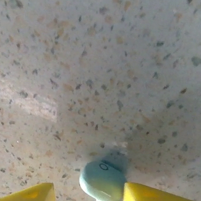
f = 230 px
Tell me the sideways distance I'd have to cover to line up with the mint earbud at [102, 183]. Answer in a sentence.
Answer:
The left-right offset of the mint earbud at [102, 183] with respect to the end effector is 0.006 meters right.
